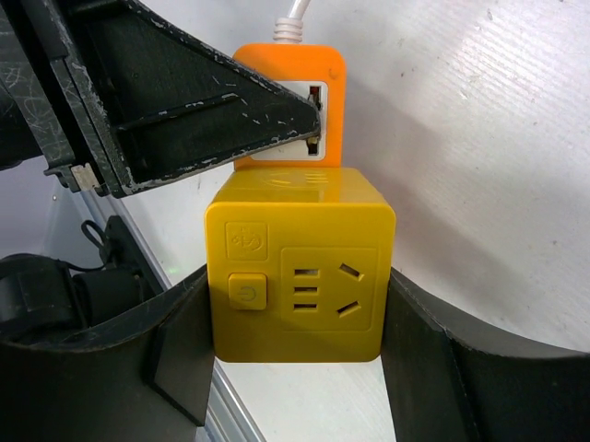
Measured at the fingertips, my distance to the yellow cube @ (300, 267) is 4 cm.
